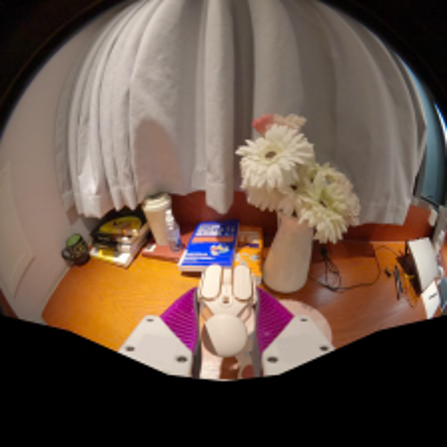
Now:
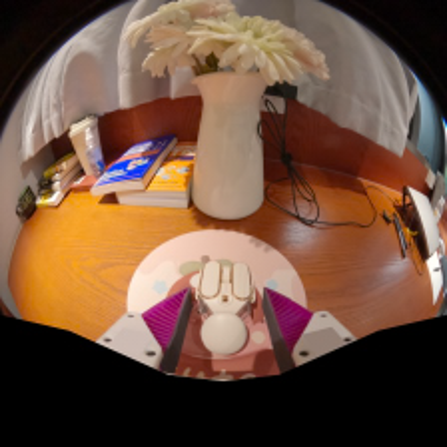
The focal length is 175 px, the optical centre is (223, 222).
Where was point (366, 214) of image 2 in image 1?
[372, 274]
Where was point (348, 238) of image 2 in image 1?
[357, 295]
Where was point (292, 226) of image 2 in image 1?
[323, 293]
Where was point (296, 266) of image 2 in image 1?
[326, 317]
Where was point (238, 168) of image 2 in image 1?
[298, 265]
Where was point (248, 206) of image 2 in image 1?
[299, 284]
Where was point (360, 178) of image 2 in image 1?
[371, 242]
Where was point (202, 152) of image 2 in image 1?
[277, 255]
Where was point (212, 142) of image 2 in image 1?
[285, 251]
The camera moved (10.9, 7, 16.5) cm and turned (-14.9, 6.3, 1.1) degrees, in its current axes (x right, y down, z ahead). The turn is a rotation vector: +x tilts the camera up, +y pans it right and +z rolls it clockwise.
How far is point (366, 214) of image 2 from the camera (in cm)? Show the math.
Match in image 1: (372, 274)
Lens distortion: too large to triangulate
Depth by eye ~ 31.1 cm
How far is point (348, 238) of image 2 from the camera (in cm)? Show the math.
Match in image 1: (357, 295)
Lens distortion: too large to triangulate
Depth by eye ~ 26.3 cm
